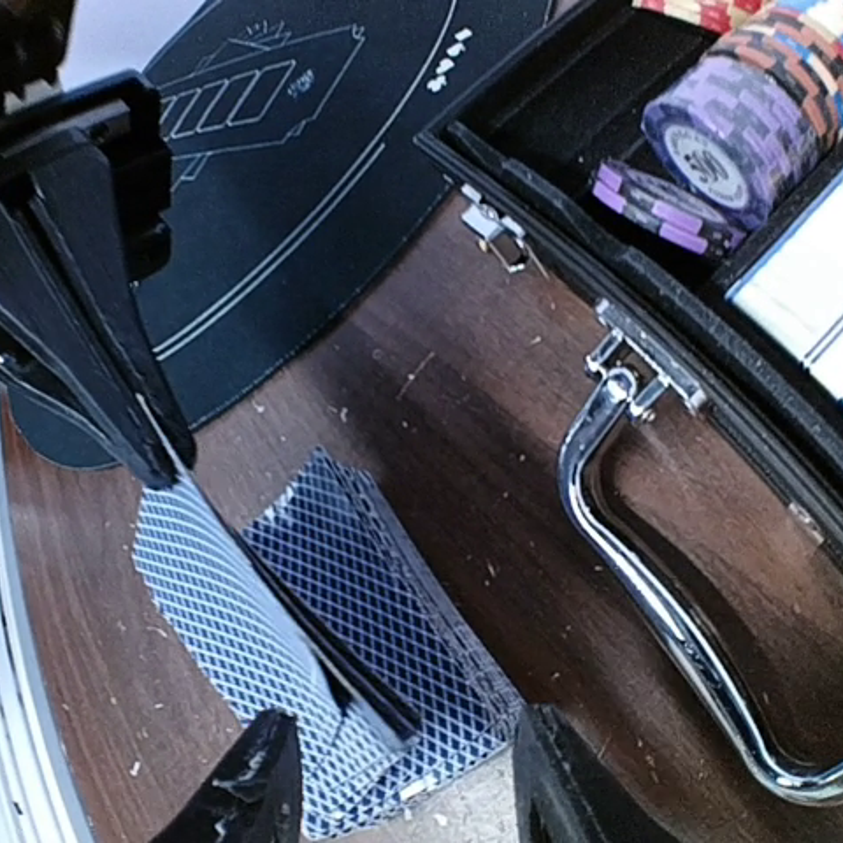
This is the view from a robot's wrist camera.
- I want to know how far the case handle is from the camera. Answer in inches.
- From the lens, the case handle is about 4.8 in away.
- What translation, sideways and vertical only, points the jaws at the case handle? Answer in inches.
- To point right at the case handle, I need to shift 1.8 in to the right and 1.7 in up.
